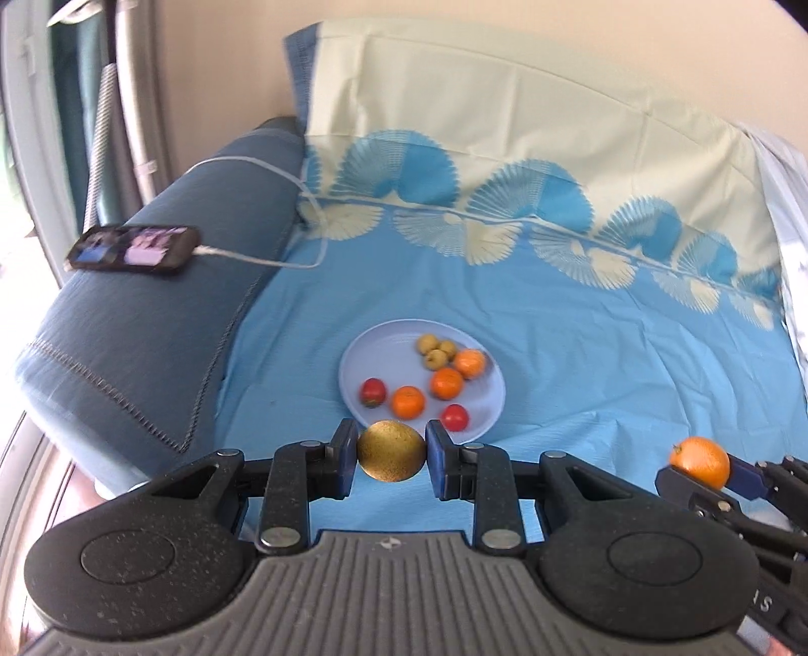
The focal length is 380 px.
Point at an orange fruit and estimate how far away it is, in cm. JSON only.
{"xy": [408, 401], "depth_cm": 39.5}
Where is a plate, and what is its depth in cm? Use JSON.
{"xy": [385, 351], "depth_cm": 46.9}
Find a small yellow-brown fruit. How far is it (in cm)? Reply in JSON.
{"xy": [391, 452], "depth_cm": 13.0}
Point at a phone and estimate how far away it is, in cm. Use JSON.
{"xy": [147, 249], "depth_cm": 31.8}
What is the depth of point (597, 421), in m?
0.40
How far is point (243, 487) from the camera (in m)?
0.09
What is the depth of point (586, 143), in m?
0.62
